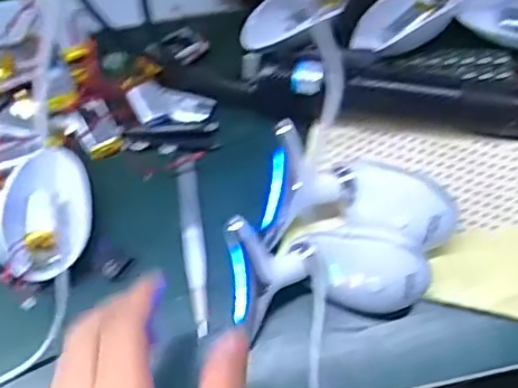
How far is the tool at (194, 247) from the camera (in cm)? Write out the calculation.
Edge pixels: (184, 156), (203, 339)
Actual size parallel to the image plane ≈ 11.8 cm
Size in pixels = √((203 - 184)² + (339 - 156)²) = 184 px
Focal length ≈ 630 px
Depth = focal length × actual size / size in pixels = 630 × 11.8 / 184 = 40.4 cm
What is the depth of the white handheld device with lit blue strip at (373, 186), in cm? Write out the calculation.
Edge pixels: (265, 208), (458, 208)
Actual size parallel to the image plane ≈ 11.6 cm
Size in pixels = 458 - 265 = 193 px
Depth = focal length × actual size / size in pixels = 630 × 11.6 / 193 = 37.9 cm
